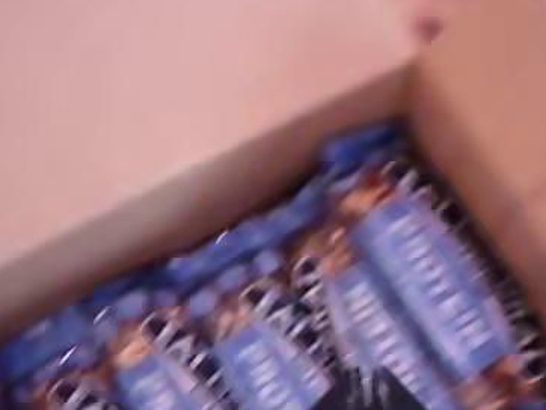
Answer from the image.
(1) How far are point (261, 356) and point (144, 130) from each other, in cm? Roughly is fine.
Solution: 10 cm
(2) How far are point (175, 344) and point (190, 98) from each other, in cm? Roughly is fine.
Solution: 10 cm
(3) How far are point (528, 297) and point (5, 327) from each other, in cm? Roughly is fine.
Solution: 19 cm
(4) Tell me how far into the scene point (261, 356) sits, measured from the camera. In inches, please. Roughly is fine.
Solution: 10 in
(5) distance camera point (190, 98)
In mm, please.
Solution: 209 mm
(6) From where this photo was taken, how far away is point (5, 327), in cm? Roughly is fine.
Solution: 26 cm
